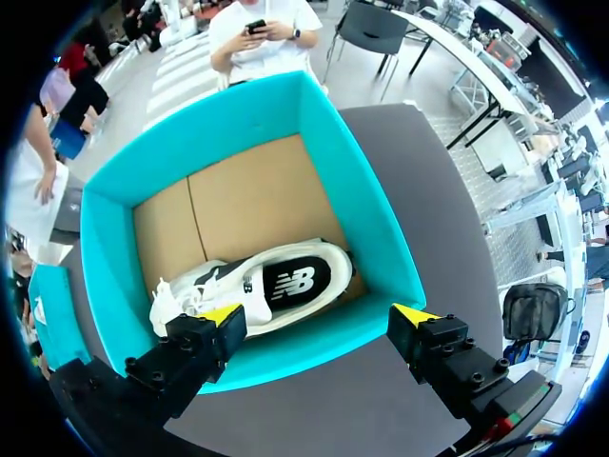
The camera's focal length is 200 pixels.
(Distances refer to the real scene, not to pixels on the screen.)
The point at column 392, row 110 and the point at column 342, row 326 are 17 inches apart.
Measured from the camera, the closer of the point at column 405, row 128 and the point at column 181, row 210 is the point at column 181, row 210.
Seen from the camera, the point at column 397, row 91 lies at a depth of 55 inches.
As the crow flies, the point at column 181, row 210 to the point at column 405, row 128 is 18 inches.
In camera coordinates, the point at column 342, row 326 has a depth of 8 inches.
From the viewpoint of this photo, the point at column 276, row 258 is 8 inches away.
